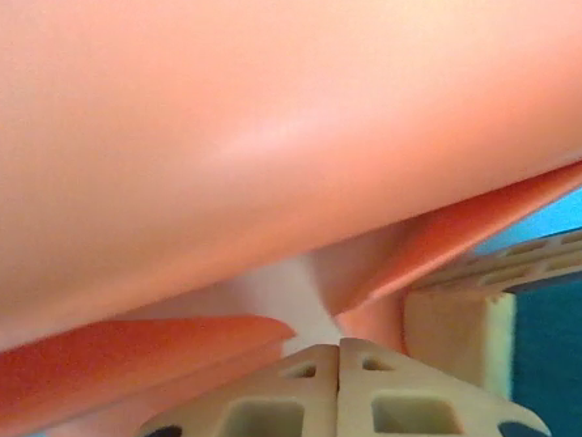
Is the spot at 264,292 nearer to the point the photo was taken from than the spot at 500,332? Nope
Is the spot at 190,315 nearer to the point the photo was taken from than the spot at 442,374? Nope
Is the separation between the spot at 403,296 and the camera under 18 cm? Yep
